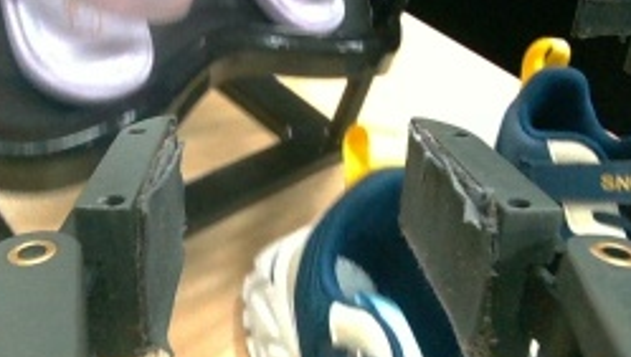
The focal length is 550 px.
**Of the spot at pixel (112, 100) and the spot at pixel (606, 1), which is a longer way from the camera?**
The spot at pixel (606, 1).

**Let me know the depth of the spot at pixel (361, 213).**
8.7 in.

**Which of the spot at pixel (11, 181) and the spot at pixel (391, 191) is at the greater distance from the camera?**
The spot at pixel (391, 191).

**Range to the spot at pixel (416, 39)?**
23.6 in.

**Does the spot at pixel (361, 11) lie beyond 20 in of the camera? (yes/no)**
No.

**Not the pixel distance, the real one: how far is the spot at pixel (112, 100) from the spot at pixel (606, 1)?**
8.8 in.

